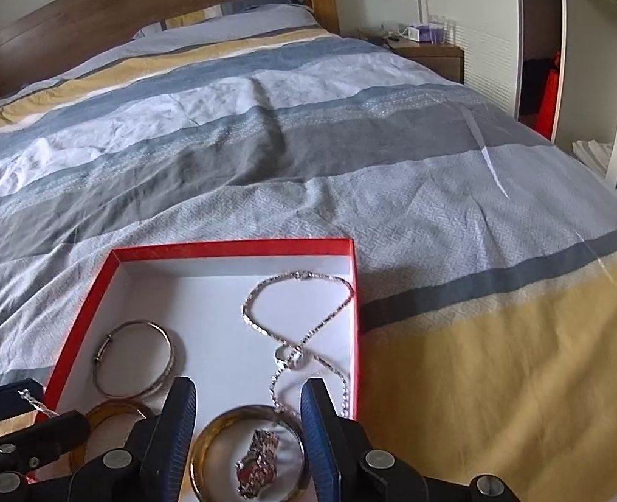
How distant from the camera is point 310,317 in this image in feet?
0.89

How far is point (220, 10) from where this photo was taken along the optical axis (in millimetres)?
1387

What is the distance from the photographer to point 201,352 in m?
0.26

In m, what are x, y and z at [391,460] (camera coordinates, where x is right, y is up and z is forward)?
(0.021, -0.048, 0.076)

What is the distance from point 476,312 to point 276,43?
116.6 centimetres

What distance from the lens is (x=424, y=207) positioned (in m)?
0.35

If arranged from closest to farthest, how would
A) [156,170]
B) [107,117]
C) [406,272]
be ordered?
[406,272] < [156,170] < [107,117]

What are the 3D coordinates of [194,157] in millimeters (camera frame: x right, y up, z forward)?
(-152, 130, 486)

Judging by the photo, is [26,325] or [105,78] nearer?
[26,325]

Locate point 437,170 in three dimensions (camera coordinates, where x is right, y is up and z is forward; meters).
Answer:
(0.145, 0.091, 0.396)

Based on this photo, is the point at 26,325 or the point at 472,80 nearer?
the point at 26,325

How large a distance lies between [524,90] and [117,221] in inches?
60.29

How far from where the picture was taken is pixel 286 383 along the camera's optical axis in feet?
0.78

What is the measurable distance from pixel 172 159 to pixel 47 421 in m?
0.43

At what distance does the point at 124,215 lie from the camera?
405mm

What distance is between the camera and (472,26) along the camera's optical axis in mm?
1324

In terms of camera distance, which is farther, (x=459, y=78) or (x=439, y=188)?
(x=459, y=78)

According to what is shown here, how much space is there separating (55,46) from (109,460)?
78.77 inches

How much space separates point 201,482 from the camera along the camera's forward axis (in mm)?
185

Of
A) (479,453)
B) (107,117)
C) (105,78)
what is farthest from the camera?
(105,78)

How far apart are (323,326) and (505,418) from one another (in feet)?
0.47

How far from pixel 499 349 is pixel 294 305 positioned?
0.507ft

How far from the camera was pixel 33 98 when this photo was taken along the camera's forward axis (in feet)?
3.68
